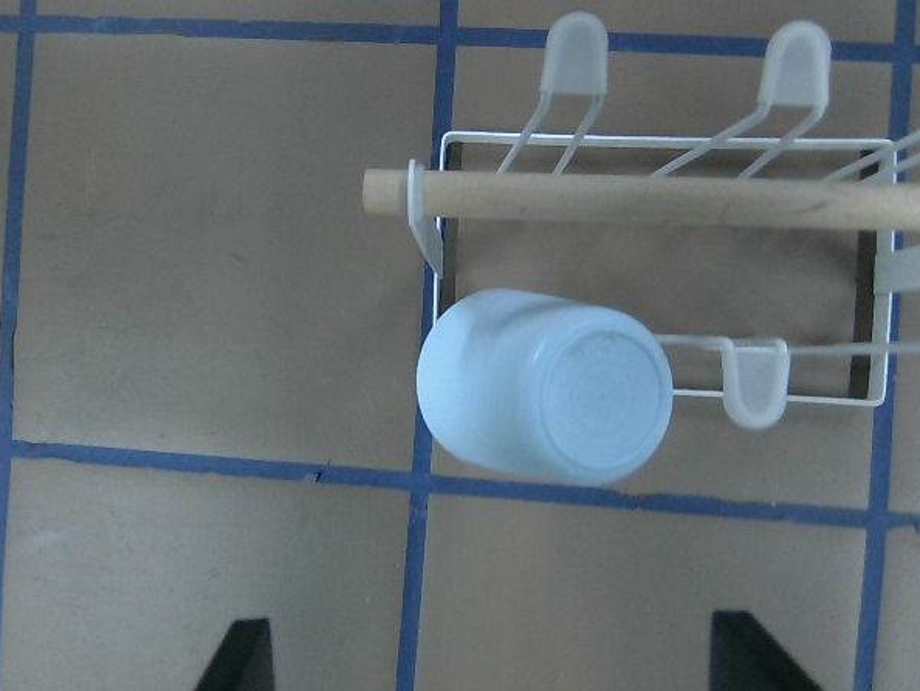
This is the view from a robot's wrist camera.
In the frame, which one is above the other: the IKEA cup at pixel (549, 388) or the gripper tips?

the IKEA cup at pixel (549, 388)

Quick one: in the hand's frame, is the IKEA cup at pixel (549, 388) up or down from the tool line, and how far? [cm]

4.8 centimeters up

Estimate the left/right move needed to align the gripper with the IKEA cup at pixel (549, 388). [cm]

2.3 centimeters right

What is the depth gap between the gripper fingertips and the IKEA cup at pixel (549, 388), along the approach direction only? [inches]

2.6 inches

